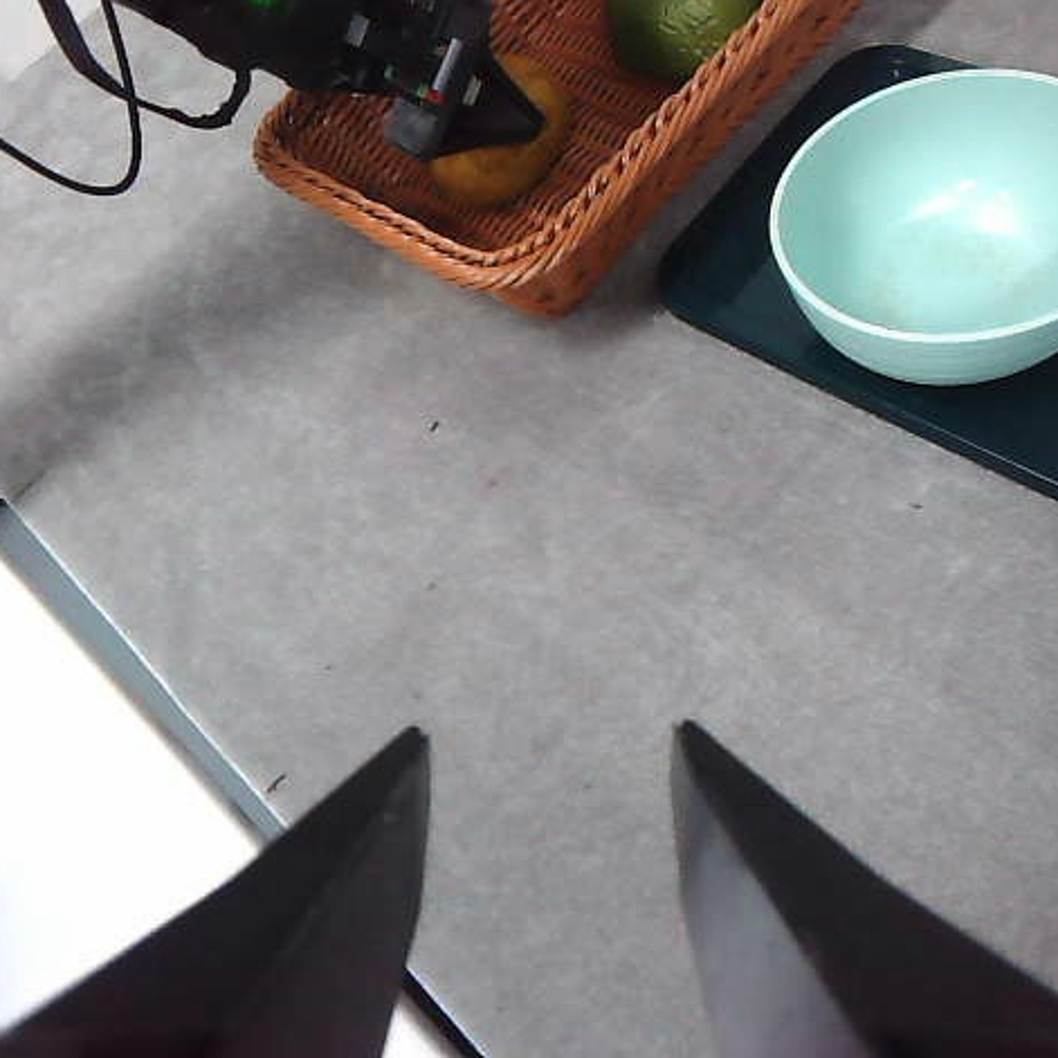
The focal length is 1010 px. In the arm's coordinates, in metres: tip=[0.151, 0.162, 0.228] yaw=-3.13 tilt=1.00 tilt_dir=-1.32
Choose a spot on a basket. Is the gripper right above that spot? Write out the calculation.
Basket: pixel (540, 250)
Where the gripper would land: (794, 1009)
Error right in the image ~ -0.052 m
Error up in the image ~ 0.249 m
Image right, in the arm's axes = (cos(yaw), sin(yaw)) = (cos(-3.13), sin(-3.13)) = (-1.000, -0.012)
Image up, in the arm's axes = (-sin(yaw), cos(yaw)) = (0.012, -1.000)
Move = error right * image right + error up * image up = -0.052 * (-1.000, -0.012) + 0.249 * (0.012, -1.000) = (0.055, -0.248) m
Target = tip + move = (0.151, 0.162) + (0.055, -0.248) = (0.206, -0.086) m
Length of the move = sqrt(0.055**2 + (-0.248)**2) = 0.254 m
Lined up (within 0.02 m)? 0.254 >= 0.02, so no
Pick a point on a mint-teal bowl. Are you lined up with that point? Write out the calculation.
Mint-teal bowl: pixel (960, 225)
Where the gripper would land: (794, 1009)
Error right in the image ~ 0.098 m
Error up in the image ~ 0.262 m
Image right, in the arm's axes = (cos(yaw), sin(yaw)) = (cos(-3.13), sin(-3.13)) = (-1.000, -0.012)
Image up, in the arm's axes = (-sin(yaw), cos(yaw)) = (0.012, -1.000)
Move = error right * image right + error up * image up = 0.098 * (-1.000, -0.012) + 0.262 * (0.012, -1.000) = (-0.095, -0.263) m
Target = tip + move = (0.151, 0.162) + (-0.095, -0.263) = (0.056, -0.101) m
Length of the move = sqrt((-0.095)**2 + (-0.263)**2) = 0.280 m
Lined up (within 0.02 m)? 0.280 >= 0.02, so no
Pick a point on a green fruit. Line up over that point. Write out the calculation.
Green fruit: pixel (670, 23)
Where the gripper would land: (794, 1009)
Error right in the image ~ 0.004 m
Error up in the image ~ 0.369 m
Image right, in the arm's axes = (cos(yaw), sin(yaw)) = (cos(-3.13), sin(-3.13)) = (-1.000, -0.012)
Image up, in the arm's axes = (-sin(yaw), cos(yaw)) = (0.012, -1.000)
Move = error right * image right + error up * image up = 0.004 * (-1.000, -0.012) + 0.369 * (0.012, -1.000) = (0.000, -0.369) m
Target = tip + move = (0.151, 0.162) + (0.000, -0.369) = (0.151, -0.207) m
Length of the move = sqrt(0.000**2 + (-0.369)**2) = 0.369 m
Lined up before moving (within 0.02 m)? 0.369 >= 0.02, so no
